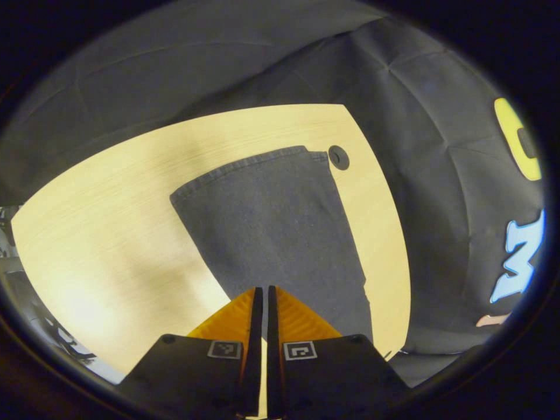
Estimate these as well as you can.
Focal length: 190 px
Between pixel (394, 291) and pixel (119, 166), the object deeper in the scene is pixel (394, 291).
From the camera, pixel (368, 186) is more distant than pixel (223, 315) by 12.0 inches.
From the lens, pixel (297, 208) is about 11.5 inches away.
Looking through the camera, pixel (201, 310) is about 8.4 inches away.
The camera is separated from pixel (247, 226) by 9.9 inches.
